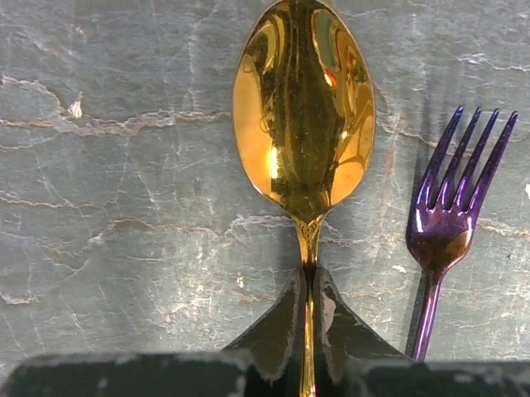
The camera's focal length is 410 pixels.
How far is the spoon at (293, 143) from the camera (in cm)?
12.5
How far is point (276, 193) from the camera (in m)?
0.124
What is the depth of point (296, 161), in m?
0.120
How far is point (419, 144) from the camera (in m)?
0.137
